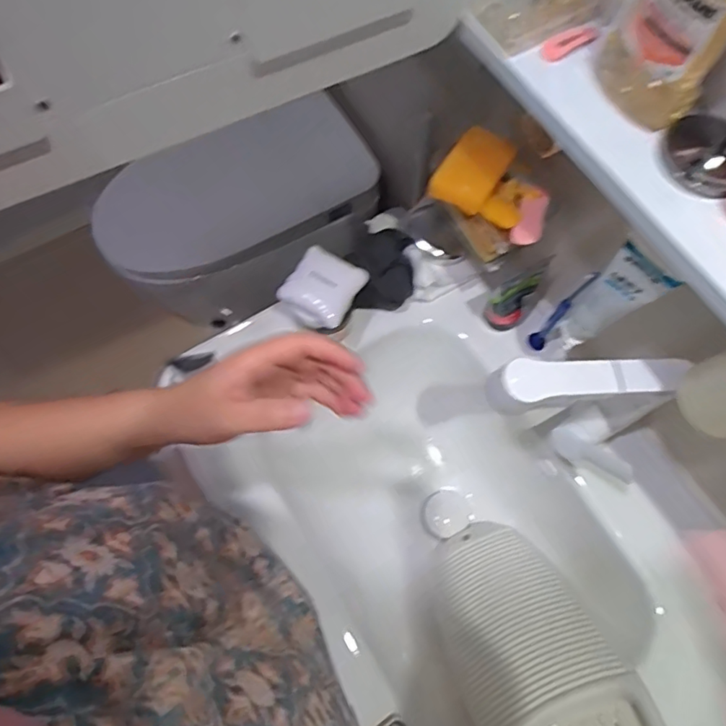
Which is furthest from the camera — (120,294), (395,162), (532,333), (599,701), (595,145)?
(120,294)

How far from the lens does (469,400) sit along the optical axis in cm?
76.8

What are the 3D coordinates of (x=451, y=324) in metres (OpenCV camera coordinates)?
(0.122, -0.053, 0.734)

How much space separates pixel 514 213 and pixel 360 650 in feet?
1.69

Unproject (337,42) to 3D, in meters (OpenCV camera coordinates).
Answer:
(-0.018, -0.229, 0.379)

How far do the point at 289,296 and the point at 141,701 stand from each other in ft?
1.44

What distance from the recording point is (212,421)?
1.115ft

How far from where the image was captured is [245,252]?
1.25 meters

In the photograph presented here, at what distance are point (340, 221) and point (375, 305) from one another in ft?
2.18

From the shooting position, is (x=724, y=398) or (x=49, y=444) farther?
(x=724, y=398)

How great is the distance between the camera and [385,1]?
1.214ft

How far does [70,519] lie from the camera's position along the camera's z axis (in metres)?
0.28

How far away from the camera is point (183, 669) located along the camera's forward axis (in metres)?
0.27

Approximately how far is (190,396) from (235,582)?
14.0 centimetres

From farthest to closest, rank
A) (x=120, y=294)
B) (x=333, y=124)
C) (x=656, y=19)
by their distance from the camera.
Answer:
1. (x=120, y=294)
2. (x=333, y=124)
3. (x=656, y=19)

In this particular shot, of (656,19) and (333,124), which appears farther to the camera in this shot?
(333,124)

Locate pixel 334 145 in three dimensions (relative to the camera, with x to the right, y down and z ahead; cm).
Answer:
(-5.9, -45.3, 110.4)

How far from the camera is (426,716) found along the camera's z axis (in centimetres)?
57.6

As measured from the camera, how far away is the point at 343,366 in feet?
1.17

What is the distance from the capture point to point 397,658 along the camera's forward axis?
0.62 meters

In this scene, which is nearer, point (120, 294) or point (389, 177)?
point (389, 177)

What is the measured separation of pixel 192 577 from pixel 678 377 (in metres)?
0.42

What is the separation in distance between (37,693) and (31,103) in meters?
0.31
